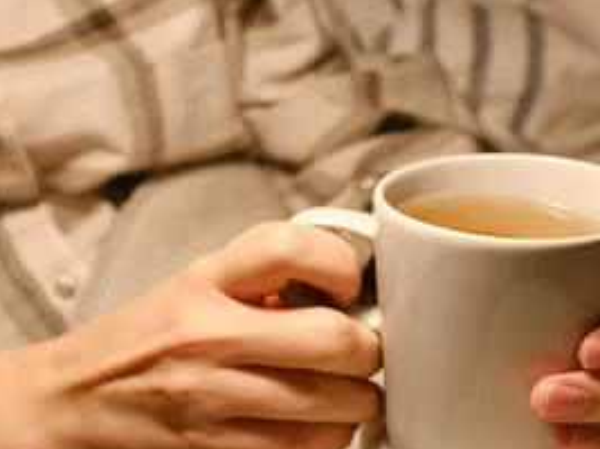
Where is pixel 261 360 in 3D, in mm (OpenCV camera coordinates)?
(-18, 63, 488)

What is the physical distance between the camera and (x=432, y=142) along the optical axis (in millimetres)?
855

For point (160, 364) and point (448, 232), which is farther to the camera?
point (160, 364)

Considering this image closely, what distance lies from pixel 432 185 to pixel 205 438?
0.17m

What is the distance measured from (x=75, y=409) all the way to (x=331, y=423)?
0.14 metres

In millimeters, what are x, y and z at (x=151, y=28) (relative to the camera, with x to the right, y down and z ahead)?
(-114, -150, 813)

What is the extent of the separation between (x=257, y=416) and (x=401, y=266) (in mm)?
124

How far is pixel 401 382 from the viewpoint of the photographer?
0.46 m

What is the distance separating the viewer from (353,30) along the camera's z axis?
3.31 feet

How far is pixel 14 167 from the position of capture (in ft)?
2.45

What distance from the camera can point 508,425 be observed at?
45 centimetres

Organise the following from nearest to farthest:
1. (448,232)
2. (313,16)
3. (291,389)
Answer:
(448,232) < (291,389) < (313,16)

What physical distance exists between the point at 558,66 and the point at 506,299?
1.99 feet

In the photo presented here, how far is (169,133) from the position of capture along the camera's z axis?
80 cm

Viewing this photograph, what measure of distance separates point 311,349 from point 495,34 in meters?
0.59

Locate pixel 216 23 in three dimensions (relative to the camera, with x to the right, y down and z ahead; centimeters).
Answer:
(-7, -16, 85)

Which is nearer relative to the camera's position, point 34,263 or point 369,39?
point 34,263

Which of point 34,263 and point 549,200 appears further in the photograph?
point 34,263

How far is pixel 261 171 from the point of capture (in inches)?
34.7

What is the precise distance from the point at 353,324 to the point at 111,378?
5.4 inches

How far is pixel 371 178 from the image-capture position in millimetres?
811

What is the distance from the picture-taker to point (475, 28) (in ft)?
3.26

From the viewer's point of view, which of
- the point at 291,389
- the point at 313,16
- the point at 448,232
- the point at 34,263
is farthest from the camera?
the point at 313,16
